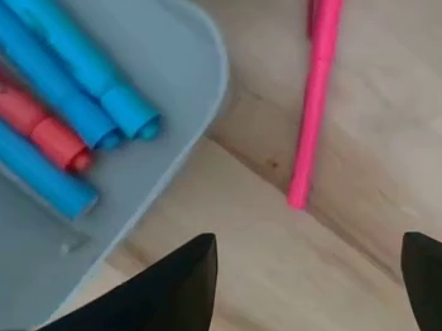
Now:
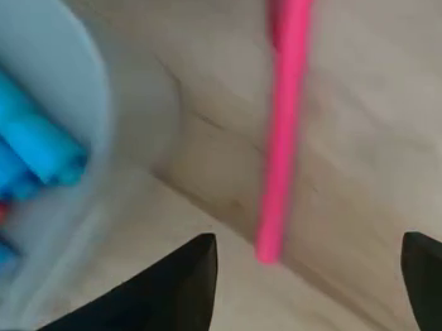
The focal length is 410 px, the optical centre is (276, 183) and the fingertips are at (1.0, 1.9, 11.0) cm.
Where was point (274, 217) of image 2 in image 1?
[303, 175]
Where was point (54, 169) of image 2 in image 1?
[140, 126]
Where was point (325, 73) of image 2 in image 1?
[346, 61]
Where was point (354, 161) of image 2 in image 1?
[366, 132]
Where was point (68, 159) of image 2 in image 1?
[151, 119]
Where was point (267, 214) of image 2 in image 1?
[297, 172]
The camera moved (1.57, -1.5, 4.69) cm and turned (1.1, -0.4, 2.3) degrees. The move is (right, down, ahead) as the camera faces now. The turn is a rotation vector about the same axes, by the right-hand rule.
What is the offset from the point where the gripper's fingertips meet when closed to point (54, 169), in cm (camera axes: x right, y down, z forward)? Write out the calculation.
Match in image 1: (140, 126)
Lens distortion: small
With the camera's turn undone = (140, 126) rotated by (-1.1, 0.4, -2.3) degrees = (141, 140)
Parallax in x = 141 - 54 = 87 px
Pixels from centre = 141 - 276 = -135 px
Depth = (focal length * move right - pixels from centre * move ahead) / parallax = (410 * 1.57 - (-135) * 4.69) / 87 = (643.7 - (-633.15)) / 87 = 1276.85 / 87 = 14.7 cm
Right of the camera = (x - centre x) * depth / focal length = (54 - 276) * 14.7 / 410 = -8.0 cm
Down from the camera = (y - centre y) * depth / focal length = (169 - 183) * 14.7 / 410 = -0.5 cm
Offset = (right, down, depth) - fingertips = (-8.0, -0.5, 14.7) - (1.0, 1.9, 11.0) = (-9.0, -2.4, 3.7) cm
Between the fingers? no
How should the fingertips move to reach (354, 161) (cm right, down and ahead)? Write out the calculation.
Match in image 1: (366, 132)
Lens distortion: small
With the camera's turn undone = (366, 132) rotated by (-1.1, 0.4, -2.3) degrees = (367, 136)
Parallax in y = 136 - 161 = -25 px
Pixels from centre = 136 - 183 = -47 px
Depth = (focal length * move down - pixels from centre * move ahead) / parallax = (410 * (-1.5) - (-47) * 4.69) / (-25) = (-615 - (-220.43)) / (-25) = -394.57 / (-25) = 15.8 cm
Right of the camera = (x - centre x) * depth / focal length = (354 - 276) * 15.8 / 410 = 3.0 cm
Down from the camera = (y - centre y) * depth / focal length = (161 - 183) * 15.8 / 410 = -0.8 cm
Offset = (right, down, depth) - fingertips = (3.0, -0.8, 15.8) - (1.0, 1.9, 11.0) = (2.0, -2.7, 4.8) cm
Between the fingers? no
